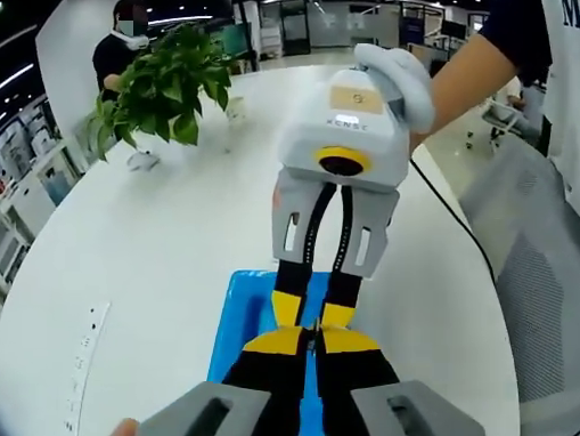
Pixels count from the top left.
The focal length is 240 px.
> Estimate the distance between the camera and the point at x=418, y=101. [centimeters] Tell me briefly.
Roughly 9.9 cm from the viewpoint.
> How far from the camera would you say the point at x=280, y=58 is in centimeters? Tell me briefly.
I'd say 524.8 cm.
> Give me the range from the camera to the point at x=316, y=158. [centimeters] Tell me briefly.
Depth: 12.0 cm.
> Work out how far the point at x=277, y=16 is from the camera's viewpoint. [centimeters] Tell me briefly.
Looks like 457.1 cm.
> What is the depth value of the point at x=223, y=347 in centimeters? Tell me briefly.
The depth is 20.3 cm.
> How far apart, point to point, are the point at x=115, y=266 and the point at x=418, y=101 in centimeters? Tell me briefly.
Somewhere around 48.3 cm.
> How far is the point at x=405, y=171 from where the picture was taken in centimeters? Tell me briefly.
The camera is 12.0 cm from the point at x=405, y=171.
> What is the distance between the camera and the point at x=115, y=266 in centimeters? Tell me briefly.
It's roughly 35.1 cm from the lens.
